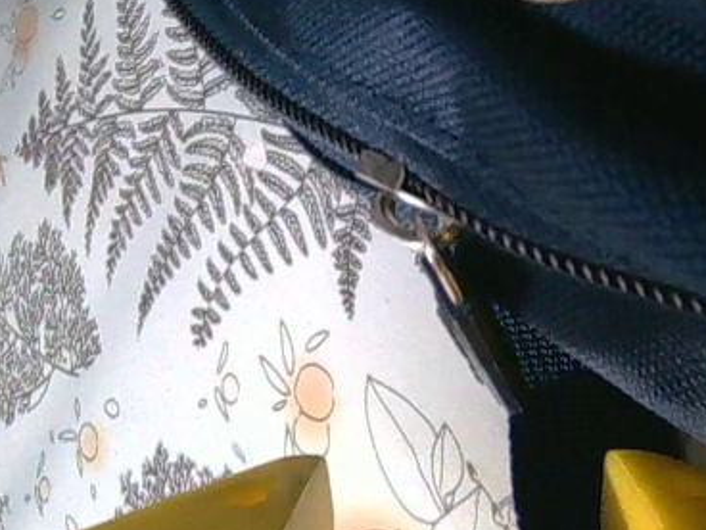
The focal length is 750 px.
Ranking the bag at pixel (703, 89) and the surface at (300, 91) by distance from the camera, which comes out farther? surface at (300, 91)
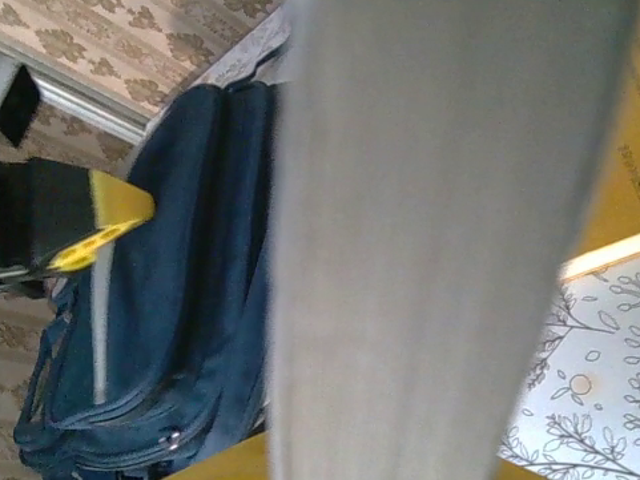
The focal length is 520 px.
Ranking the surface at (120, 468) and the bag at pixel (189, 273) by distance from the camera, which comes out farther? surface at (120, 468)
